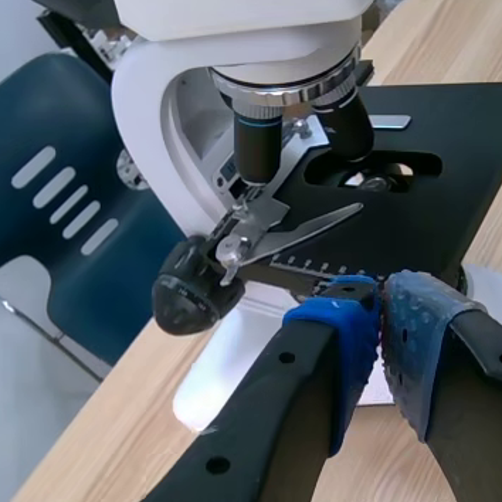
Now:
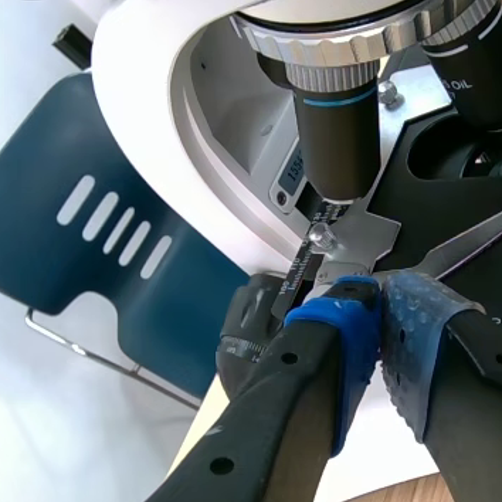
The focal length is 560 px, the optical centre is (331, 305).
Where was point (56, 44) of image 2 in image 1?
[40, 19]
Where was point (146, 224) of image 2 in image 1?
[96, 204]
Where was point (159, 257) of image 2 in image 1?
[102, 238]
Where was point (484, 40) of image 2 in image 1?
[343, 107]
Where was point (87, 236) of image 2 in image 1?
[37, 203]
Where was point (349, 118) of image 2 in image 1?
[265, 134]
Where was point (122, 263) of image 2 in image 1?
[66, 235]
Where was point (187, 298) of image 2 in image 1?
[122, 279]
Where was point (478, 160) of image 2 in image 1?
[348, 180]
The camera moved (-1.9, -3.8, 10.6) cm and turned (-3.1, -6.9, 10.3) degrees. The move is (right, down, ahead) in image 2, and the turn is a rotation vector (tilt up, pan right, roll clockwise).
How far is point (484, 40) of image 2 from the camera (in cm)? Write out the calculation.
Match in image 1: (343, 107)
Lens distortion: small
Corrected for the turn = (343, 107) rotated by (3.1, 6.9, -10.3) degrees = (372, 66)
Shift in x = 372 − 484 = -112 px
Pixels from centre = 372 − 331 = 41 px
Depth = (focal length × move right − pixels from centre × move ahead) ÷ shift = (560 × (-1.9) − 41 × 10.6) ÷ (-112) = (-1064 − 434.6) ÷ (-112) = -1498.6 ÷ (-112) = 13.4 cm
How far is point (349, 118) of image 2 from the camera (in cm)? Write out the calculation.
Match in image 1: (265, 134)
Lens distortion: small
Corrected for the turn = (265, 134) rotated by (3.1, 6.9, -10.3) degrees = (299, 111)
Shift in x = 299 − 349 = -50 px
Pixels from centre = 299 − 331 = -32 px
Depth = (focal length × move right − pixels from centre × move ahead) ÷ shift = (560 × (-1.9) − (-32) × 10.6) ÷ (-50) = (-1064 − (-339.2)) ÷ (-50) = -724.8 ÷ (-50) = 14.5 cm
